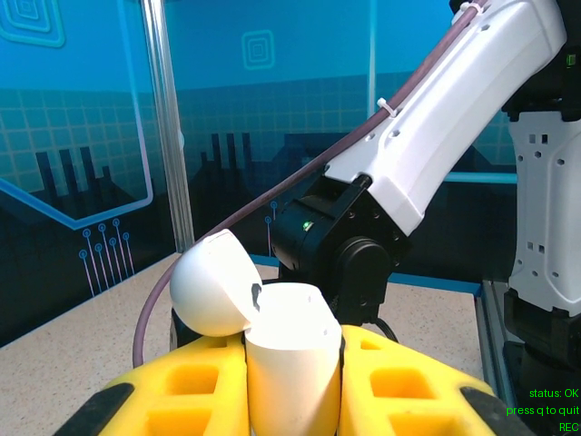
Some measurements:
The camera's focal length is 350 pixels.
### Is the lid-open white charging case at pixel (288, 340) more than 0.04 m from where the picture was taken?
yes

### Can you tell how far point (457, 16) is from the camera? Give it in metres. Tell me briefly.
The distance from the camera to point (457, 16) is 0.264 m.

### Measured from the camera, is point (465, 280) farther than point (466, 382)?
yes

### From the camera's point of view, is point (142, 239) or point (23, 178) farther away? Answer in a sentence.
In this photo, of point (23, 178) and point (142, 239), the more distant one is point (142, 239).

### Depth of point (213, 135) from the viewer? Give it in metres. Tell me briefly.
From the lens, point (213, 135) is about 0.860 m away.

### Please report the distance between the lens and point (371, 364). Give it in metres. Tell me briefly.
In camera coordinates, point (371, 364) has a depth of 0.069 m.

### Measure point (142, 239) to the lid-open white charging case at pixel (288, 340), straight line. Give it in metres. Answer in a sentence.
The estimated distance from the lid-open white charging case at pixel (288, 340) to point (142, 239) is 0.865 m.

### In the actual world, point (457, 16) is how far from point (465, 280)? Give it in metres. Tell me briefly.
The estimated distance from point (465, 280) to point (457, 16) is 0.581 m.

